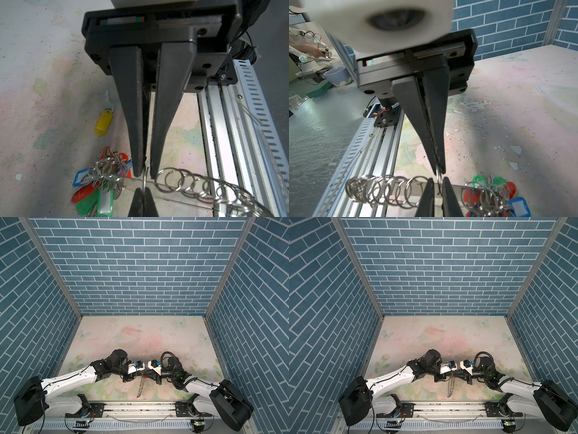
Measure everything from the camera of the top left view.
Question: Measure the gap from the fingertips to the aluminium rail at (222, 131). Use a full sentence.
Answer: The gap from the gripper tips to the aluminium rail at (222, 131) is around 0.214 m.

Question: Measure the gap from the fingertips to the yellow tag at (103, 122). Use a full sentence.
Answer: The gap from the gripper tips to the yellow tag at (103, 122) is around 0.168 m.

